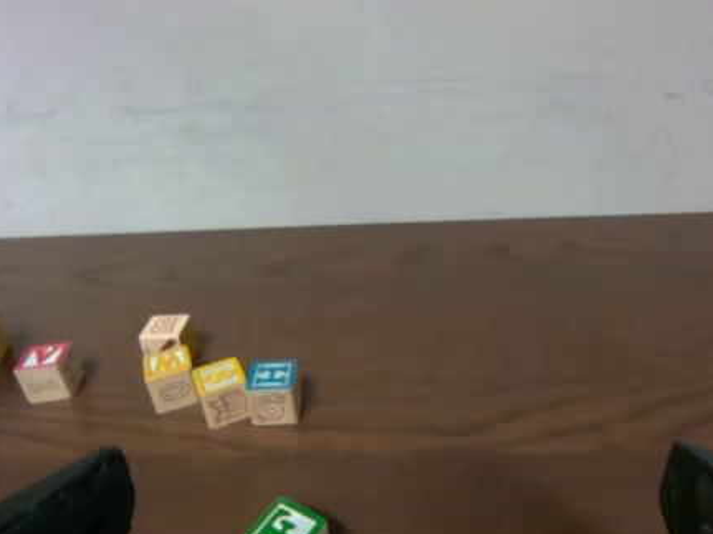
what's the forward distance to the wooden block at (167, 364) from the fingertips along the gripper's axis
(in cm) No need to be exact. Answer in a sentence. Answer: The remaining forward travel before the fingers are even with the wooden block at (167, 364) is 23 cm.
How far should the hand move laterally to line up with the wooden block at (167, 364)? (in cm) No need to be exact. Answer in a sentence. Answer: Seen from the wrist camera, the wooden block at (167, 364) is offset from the fingertips by 15 cm to the left.
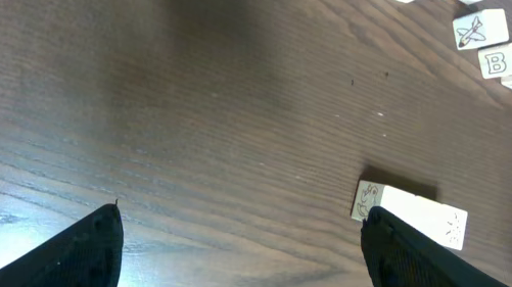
what's the forward distance to the wooden block at (480, 29) from the fingertips along the gripper's axis
(in cm) No need to be exact. Answer in a sentence. Answer: The remaining forward travel before the fingers are even with the wooden block at (480, 29) is 23 cm.
How far should the hand move laterally to line up with the wooden block at (480, 29)? (in cm) No need to be exact. Answer in a sentence. Answer: Seen from the wrist camera, the wooden block at (480, 29) is offset from the fingertips by 21 cm to the right.
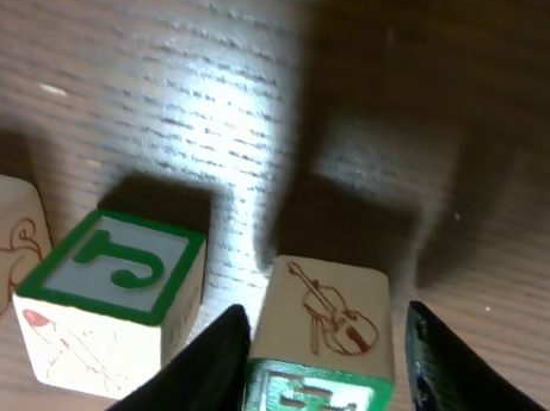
How far should the hand move laterally to line up with the wooden block at (106, 301)? (in cm) No need to be exact. Answer in a sentence. Answer: Seen from the wrist camera, the wooden block at (106, 301) is offset from the fingertips by 4 cm to the left.
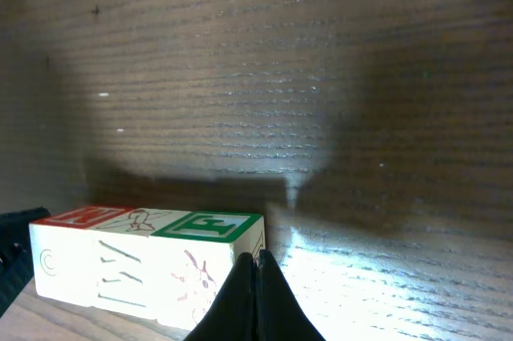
How far should the hand move laterally to line up with the block at (137, 261)? (in cm) No need to be exact. Answer in a sentence. Answer: Seen from the wrist camera, the block at (137, 261) is offset from the fingertips by 4 cm to the left.
